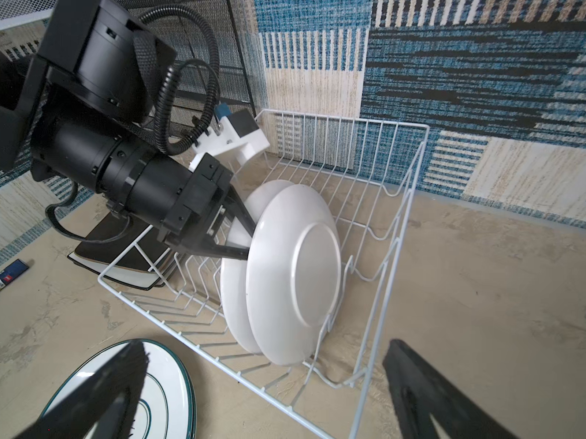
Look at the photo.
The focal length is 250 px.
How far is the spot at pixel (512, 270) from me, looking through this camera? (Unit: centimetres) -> 39.6 cm
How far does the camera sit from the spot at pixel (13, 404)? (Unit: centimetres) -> 30.9 cm
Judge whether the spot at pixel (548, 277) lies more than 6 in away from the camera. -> Yep
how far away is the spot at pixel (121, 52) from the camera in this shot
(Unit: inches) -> 5.7 in
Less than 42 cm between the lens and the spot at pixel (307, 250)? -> Yep
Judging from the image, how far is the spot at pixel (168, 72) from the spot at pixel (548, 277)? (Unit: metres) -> 0.520 m
